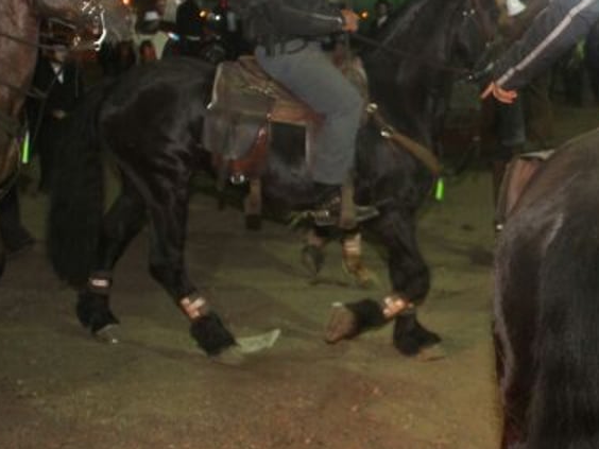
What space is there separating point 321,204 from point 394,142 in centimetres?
67

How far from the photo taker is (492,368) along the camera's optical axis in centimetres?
684

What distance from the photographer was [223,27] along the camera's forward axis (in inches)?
635

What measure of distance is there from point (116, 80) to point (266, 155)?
1.32 m

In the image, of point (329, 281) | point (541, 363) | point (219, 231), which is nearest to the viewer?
point (541, 363)

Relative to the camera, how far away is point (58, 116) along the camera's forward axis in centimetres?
1143

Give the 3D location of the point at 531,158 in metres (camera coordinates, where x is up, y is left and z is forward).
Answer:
(0.23, -0.80, 3.62)

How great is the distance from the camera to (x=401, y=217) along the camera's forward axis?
283 inches

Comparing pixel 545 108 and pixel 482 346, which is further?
pixel 545 108

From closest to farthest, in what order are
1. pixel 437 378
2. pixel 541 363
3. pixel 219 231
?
pixel 541 363 < pixel 437 378 < pixel 219 231

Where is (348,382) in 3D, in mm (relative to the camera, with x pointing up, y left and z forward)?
(-996, -317, 6793)

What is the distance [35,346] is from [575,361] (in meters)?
5.57

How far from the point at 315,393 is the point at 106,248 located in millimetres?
2141

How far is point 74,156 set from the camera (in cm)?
776

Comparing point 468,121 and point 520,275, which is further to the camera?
point 468,121

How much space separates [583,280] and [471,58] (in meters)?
4.82

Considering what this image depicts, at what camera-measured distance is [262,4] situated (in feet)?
22.6

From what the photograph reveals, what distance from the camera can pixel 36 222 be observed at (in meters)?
11.9

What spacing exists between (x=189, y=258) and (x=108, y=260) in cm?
241

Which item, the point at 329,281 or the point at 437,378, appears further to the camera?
the point at 329,281

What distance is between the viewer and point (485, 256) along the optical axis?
10421mm

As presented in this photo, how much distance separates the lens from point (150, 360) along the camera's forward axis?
24.1 feet

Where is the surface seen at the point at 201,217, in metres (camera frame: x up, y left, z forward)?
(0.09, 1.10, 12.28)
